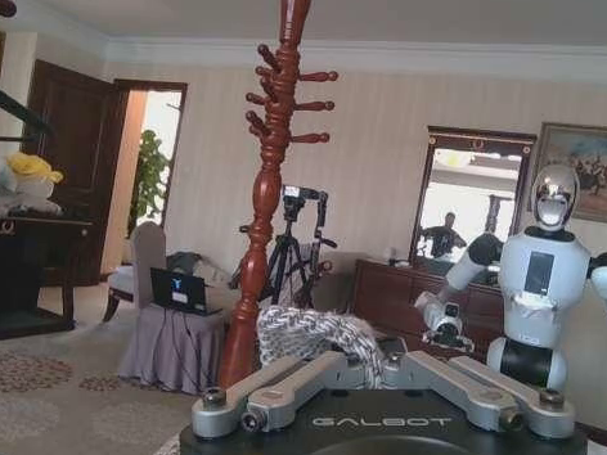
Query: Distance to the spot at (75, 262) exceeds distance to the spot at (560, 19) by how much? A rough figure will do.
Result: around 0.9 meters
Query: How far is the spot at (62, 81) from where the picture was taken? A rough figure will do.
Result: around 4.7 meters
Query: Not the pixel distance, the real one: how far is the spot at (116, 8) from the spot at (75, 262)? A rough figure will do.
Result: around 2.1 meters
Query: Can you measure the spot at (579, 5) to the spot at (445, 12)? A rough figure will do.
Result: around 0.8 meters
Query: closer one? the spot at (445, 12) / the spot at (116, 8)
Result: the spot at (445, 12)
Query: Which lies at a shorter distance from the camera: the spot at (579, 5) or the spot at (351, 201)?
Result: the spot at (579, 5)
